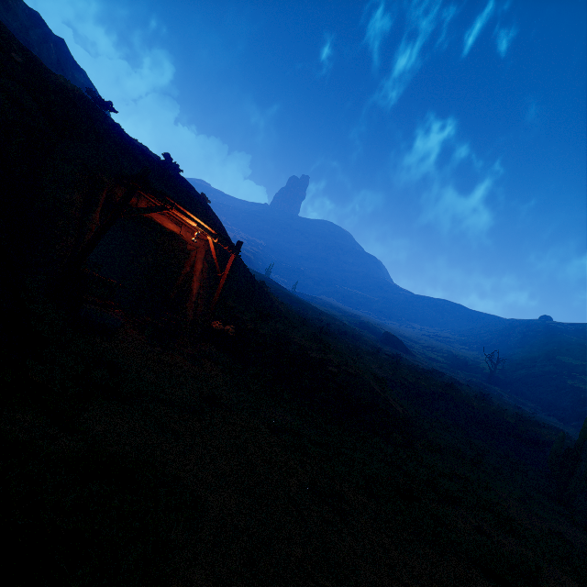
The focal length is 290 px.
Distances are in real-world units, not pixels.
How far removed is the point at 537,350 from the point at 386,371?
6132cm

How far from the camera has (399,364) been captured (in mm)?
27688

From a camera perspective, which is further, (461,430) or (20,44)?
(461,430)

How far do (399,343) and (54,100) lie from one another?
180 ft

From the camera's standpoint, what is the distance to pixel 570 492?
1256 cm

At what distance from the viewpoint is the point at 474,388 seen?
127ft

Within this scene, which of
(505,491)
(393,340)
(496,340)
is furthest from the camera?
(496,340)

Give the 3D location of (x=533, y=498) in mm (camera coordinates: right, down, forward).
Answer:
(9385, 8021, 11484)

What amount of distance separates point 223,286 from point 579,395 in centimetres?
5420

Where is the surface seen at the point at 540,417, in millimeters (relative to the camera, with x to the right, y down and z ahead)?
(30187, 15178, 35844)

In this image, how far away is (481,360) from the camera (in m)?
64.1

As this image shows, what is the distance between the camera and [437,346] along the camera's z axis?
71062mm

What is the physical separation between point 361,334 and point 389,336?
26.2ft

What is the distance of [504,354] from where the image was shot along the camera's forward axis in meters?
68.8

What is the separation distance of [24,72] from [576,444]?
2654 cm

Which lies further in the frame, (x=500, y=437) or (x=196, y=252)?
(x=500, y=437)

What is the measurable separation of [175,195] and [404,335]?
71.4m

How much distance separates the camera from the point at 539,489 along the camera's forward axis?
14000 millimetres

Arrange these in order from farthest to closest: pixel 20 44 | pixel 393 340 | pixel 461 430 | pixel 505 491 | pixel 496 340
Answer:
pixel 496 340, pixel 393 340, pixel 461 430, pixel 20 44, pixel 505 491

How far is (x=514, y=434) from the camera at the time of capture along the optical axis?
20203 millimetres

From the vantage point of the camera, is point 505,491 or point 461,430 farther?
point 461,430

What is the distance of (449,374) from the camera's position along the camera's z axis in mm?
47500

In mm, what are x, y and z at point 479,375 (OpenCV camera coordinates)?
(35082, 15505, 55438)
